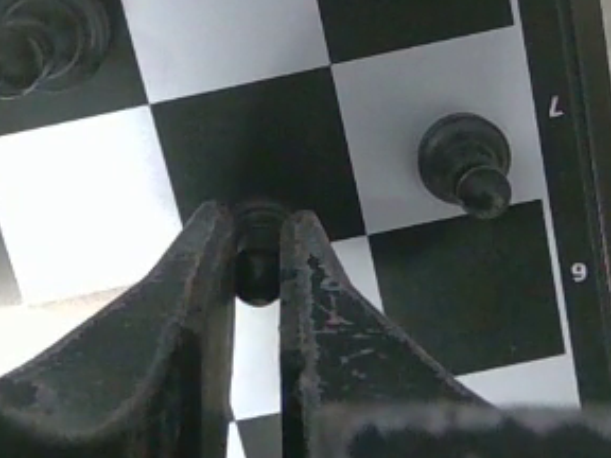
**How broad is the pawn?**
Approximately 1.5 cm.

**What is the depth value of the pawn?**
Approximately 15.0 cm.

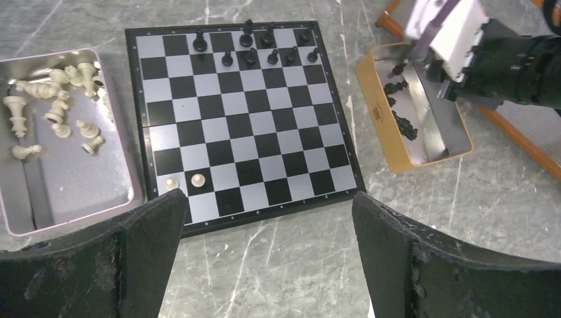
**How broad is the board?**
Approximately 27.8 cm.

**What is the depth value of the counter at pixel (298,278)?**
Approximately 36.8 cm.

